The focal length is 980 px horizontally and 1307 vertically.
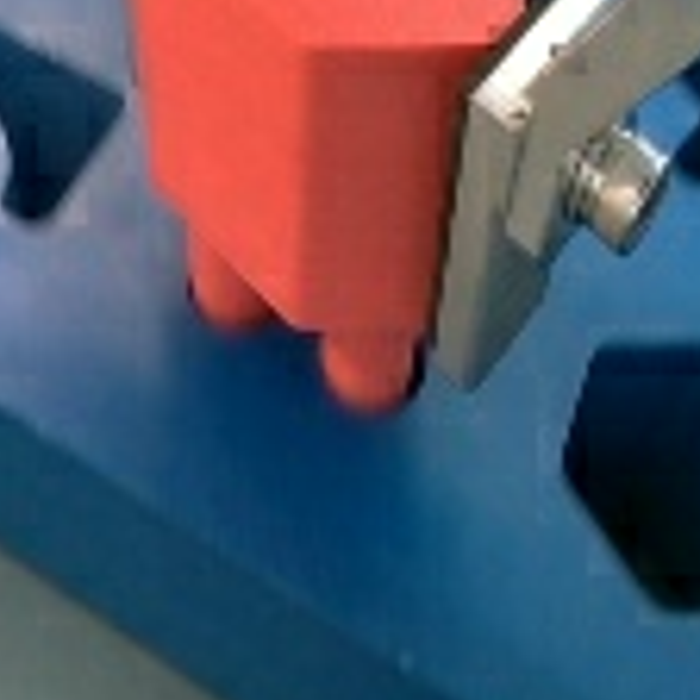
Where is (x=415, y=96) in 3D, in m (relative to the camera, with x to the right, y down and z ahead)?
(0.007, -0.022, 0.114)

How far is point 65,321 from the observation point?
168 mm

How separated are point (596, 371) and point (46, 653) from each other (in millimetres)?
114

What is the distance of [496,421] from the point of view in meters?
0.17

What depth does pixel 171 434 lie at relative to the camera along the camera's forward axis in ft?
0.53

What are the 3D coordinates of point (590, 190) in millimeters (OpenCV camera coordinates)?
(26, -13, 110)

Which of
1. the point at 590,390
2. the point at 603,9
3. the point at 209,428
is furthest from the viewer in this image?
the point at 590,390

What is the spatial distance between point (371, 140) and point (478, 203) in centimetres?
1.4

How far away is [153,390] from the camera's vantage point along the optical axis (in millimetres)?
163

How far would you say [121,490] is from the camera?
0.514 ft

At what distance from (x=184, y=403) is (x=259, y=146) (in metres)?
0.05

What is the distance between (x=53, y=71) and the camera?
0.20m

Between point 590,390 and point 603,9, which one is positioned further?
point 590,390

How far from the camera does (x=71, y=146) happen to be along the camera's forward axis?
8.29 inches

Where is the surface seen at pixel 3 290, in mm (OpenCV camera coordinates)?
(-62, -8, 169)

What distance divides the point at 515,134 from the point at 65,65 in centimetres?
12.1

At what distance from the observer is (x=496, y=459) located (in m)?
0.17

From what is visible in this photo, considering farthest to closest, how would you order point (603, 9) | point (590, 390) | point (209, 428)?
point (590, 390), point (209, 428), point (603, 9)

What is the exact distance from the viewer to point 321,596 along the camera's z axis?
0.15 metres

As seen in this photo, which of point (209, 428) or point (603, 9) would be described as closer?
point (603, 9)

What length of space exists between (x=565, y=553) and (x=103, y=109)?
113mm
